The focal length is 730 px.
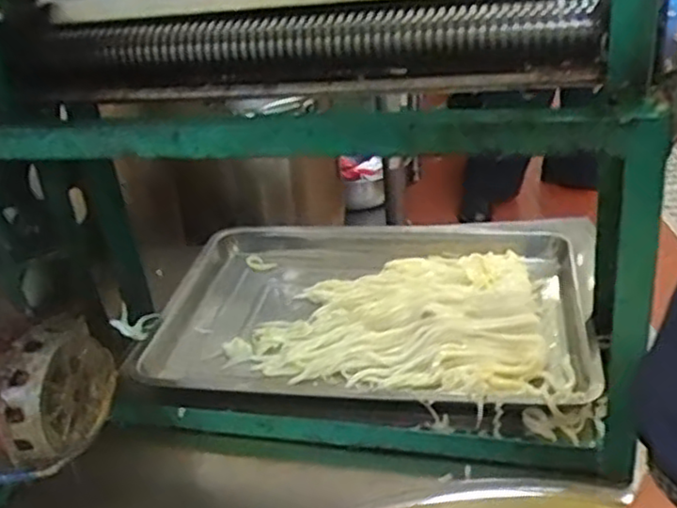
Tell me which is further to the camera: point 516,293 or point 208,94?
point 516,293

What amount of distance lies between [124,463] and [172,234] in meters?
0.404

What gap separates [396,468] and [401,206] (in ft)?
4.066

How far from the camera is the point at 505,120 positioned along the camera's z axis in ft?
1.699

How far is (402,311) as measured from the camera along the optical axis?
33.26 inches

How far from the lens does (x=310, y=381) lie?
0.786 meters

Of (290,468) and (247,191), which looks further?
(247,191)

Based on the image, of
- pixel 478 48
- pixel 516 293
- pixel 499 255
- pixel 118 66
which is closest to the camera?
pixel 478 48

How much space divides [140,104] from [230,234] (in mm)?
410

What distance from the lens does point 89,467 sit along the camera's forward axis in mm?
731

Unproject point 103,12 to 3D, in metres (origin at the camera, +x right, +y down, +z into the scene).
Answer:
(-0.254, -0.261, 0.790)

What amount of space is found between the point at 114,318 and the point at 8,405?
0.286 meters

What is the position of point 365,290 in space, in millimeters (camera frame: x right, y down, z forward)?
(33, 45, 909)

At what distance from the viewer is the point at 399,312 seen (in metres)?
0.844

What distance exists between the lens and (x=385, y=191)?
181.6cm

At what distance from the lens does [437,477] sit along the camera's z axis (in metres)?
0.661

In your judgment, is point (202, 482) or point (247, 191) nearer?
point (202, 482)

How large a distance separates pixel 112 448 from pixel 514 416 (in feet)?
1.321

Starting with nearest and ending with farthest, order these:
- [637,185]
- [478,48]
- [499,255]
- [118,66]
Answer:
[637,185]
[478,48]
[118,66]
[499,255]

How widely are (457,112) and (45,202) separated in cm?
51.0

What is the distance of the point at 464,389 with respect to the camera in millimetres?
724

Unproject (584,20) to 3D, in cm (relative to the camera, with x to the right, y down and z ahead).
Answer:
(17.9, -17.0, 53.7)

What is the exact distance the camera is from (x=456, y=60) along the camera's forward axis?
0.557 metres
